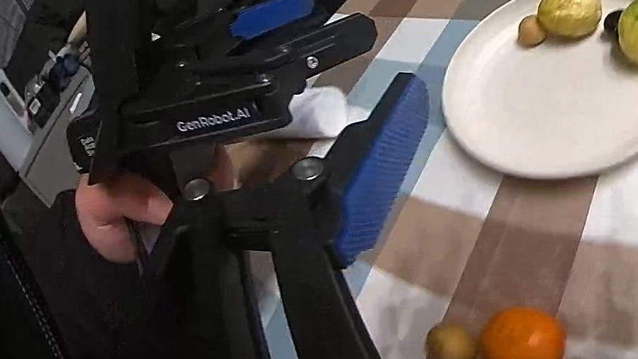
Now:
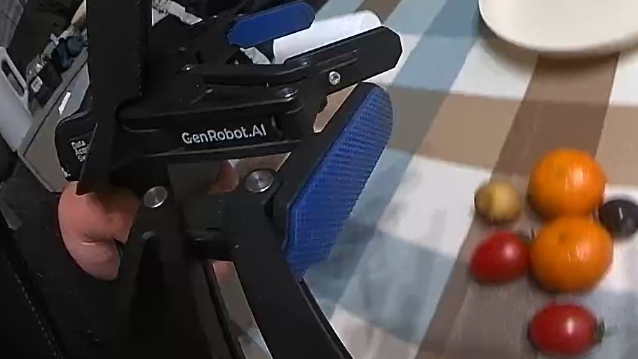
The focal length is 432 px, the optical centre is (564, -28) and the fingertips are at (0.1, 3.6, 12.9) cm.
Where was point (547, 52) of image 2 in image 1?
[513, 173]
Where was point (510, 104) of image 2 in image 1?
[472, 222]
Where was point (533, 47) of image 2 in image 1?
[499, 166]
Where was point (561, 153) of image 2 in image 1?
[516, 313]
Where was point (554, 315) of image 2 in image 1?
out of view
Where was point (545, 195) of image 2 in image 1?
[497, 356]
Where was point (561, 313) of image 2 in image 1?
out of view
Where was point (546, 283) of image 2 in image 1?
out of view
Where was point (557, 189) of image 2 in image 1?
[509, 354]
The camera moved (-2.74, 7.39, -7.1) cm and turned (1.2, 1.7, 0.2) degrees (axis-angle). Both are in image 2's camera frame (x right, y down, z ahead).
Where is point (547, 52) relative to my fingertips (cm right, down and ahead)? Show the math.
In image 1: (513, 173)
Lens distortion: too large to triangulate
Estimated depth ≈ 33.4 cm
Right of the camera = (x - centre x) * depth / focal length = (547 - 564) * 33.4 / 432 = -1.3 cm
Down from the camera = (y - centre y) * depth / focal length = (52 - (-28)) * 33.4 / 432 = 6.2 cm
Offset = (right, down, depth) - fingertips = (-1.3, 6.2, 33.4) - (0.1, 3.6, 12.9) = (-1.4, 2.6, 20.5) cm
Between the fingers? no
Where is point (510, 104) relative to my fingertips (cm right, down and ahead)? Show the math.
In image 1: (472, 222)
Lens distortion: too large to triangulate
Estimated depth ≈ 31.8 cm
Right of the camera ≈ -4.2 cm
Down from the camera ≈ 10.2 cm
Offset = (right, down, depth) - fingertips = (-4.2, 10.2, 31.8) - (0.1, 3.6, 12.9) = (-4.3, 6.6, 18.9) cm
Between the fingers? no
